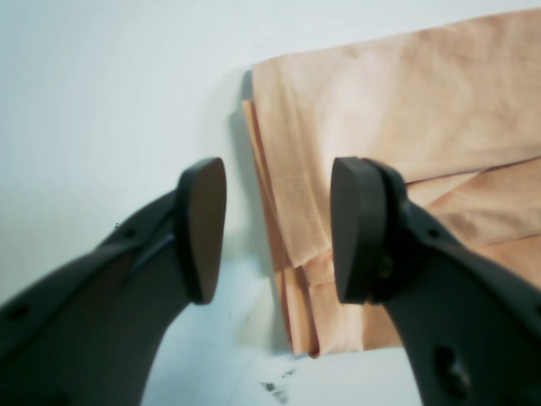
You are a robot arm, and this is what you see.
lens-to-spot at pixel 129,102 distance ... 21 cm
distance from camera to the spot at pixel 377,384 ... 17 cm
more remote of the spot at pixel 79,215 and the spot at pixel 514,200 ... The spot at pixel 79,215
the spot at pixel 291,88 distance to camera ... 17 cm
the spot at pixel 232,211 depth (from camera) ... 19 cm
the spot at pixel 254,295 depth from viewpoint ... 19 cm
